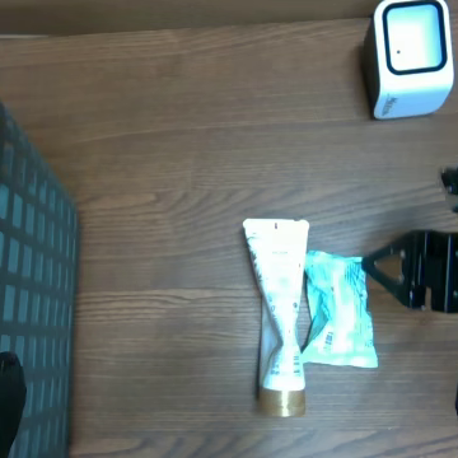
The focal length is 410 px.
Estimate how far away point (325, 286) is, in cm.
45.8
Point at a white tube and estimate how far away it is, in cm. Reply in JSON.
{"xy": [275, 235], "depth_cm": 47.2}
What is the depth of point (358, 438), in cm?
44.3
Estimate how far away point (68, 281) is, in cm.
45.7
